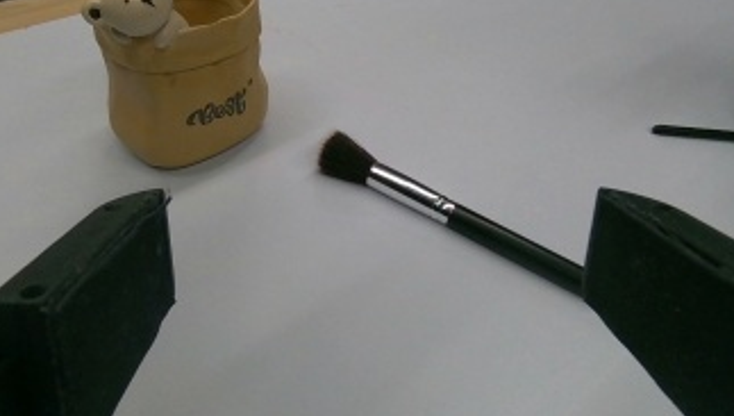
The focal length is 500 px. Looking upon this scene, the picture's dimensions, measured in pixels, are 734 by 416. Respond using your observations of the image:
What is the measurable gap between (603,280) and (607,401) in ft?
0.42

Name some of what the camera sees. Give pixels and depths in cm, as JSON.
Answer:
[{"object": "black makeup brush", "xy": [437, 205], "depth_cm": 24.3}, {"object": "stick", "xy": [703, 135], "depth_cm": 31.4}, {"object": "tan bear pot", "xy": [187, 71], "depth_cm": 21.2}]

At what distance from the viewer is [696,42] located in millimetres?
396

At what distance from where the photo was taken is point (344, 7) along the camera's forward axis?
0.38 metres

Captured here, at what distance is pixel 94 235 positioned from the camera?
0.07 m

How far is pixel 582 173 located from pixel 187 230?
214 mm

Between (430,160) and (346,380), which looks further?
(430,160)

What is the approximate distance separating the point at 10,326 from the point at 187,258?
165 millimetres

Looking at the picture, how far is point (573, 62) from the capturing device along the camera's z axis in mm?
360

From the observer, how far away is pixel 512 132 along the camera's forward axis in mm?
301

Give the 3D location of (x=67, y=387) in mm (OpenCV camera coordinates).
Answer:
(-39, 23, 61)

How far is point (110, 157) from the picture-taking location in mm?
254

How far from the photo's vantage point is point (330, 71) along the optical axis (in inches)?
12.75

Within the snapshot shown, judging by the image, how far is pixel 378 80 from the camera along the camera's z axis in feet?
1.06

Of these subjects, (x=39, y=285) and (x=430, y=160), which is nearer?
(x=39, y=285)

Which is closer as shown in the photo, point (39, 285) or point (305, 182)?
point (39, 285)

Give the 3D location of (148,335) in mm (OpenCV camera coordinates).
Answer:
(-39, 22, 85)
